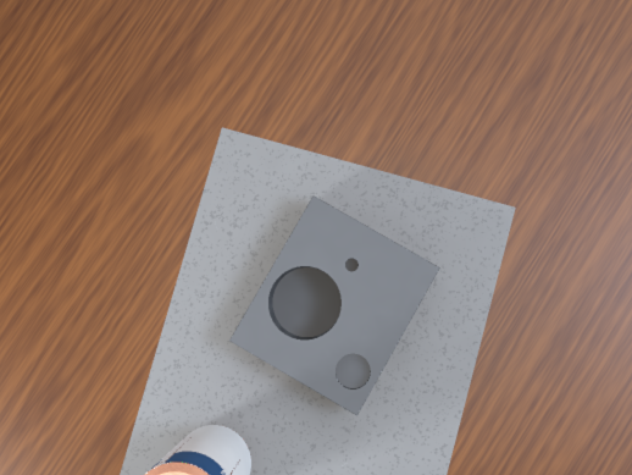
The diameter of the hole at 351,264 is 9 millimetres.
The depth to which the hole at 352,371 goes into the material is 6 millimetres.
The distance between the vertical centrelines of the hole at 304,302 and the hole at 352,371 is 55 millimetres.
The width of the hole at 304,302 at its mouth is 49 millimetres.
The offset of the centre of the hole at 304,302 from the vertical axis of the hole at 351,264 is 40 millimetres.
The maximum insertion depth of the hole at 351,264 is 9 millimetres.
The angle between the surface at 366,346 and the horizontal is 0 deg.
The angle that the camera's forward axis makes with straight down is 4 deg.
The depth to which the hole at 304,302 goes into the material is 33 millimetres.
